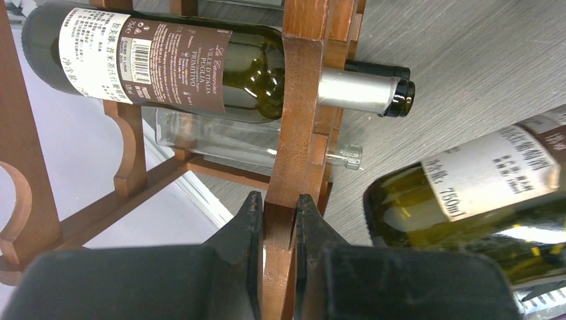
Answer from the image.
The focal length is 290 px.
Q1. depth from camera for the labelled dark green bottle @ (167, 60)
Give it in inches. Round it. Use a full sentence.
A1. The labelled dark green bottle @ (167, 60) lies at roughly 8 inches from the camera.

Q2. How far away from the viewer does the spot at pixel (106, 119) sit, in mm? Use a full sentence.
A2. From the lens, the spot at pixel (106, 119) is about 513 millimeters away.

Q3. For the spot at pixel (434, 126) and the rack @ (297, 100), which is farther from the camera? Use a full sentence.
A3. Looking at the spot at pixel (434, 126) and the rack @ (297, 100), the one further back is the spot at pixel (434, 126).

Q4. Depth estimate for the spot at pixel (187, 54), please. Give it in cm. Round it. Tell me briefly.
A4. The depth of the spot at pixel (187, 54) is 19 centimeters.

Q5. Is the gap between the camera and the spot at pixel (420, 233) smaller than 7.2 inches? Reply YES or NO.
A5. YES

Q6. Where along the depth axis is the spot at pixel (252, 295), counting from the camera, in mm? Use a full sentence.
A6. The spot at pixel (252, 295) appears at a camera distance of 86 millimeters.

